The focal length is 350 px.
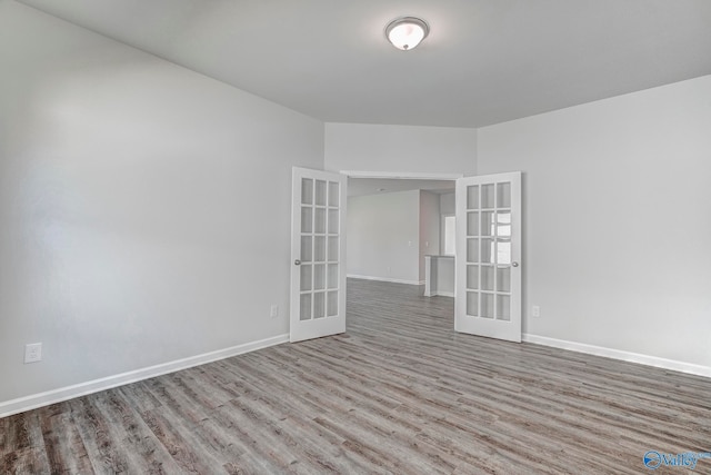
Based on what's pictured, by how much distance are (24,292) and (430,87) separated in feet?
11.9

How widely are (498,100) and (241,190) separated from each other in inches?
113

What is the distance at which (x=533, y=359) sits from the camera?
3.50m

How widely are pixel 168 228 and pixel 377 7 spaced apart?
94.7 inches

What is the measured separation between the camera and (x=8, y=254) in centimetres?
227

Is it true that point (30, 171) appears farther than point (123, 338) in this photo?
No

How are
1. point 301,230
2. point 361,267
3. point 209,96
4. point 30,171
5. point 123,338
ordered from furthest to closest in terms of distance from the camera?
point 361,267
point 301,230
point 209,96
point 123,338
point 30,171

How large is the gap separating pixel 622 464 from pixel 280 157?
3.78 metres

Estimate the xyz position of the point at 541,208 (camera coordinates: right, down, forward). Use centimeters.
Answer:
(220, -34, 409)

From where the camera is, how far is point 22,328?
2334 mm

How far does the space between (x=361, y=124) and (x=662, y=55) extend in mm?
2924

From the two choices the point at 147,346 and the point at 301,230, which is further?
the point at 301,230

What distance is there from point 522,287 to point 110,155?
438cm

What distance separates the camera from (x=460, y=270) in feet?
14.8

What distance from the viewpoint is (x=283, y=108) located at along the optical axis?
399 cm

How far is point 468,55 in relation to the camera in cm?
279

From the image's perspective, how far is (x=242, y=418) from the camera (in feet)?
7.53

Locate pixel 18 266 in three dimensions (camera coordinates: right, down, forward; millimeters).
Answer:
(-2247, 192, 2311)

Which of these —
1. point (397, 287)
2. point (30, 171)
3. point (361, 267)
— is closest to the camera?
point (30, 171)

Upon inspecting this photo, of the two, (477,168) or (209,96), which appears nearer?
(209,96)

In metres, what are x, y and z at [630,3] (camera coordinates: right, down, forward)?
(1.72, -1.46, 2.17)

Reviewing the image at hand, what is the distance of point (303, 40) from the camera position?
8.64 feet

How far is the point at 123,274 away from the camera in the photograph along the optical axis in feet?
9.11
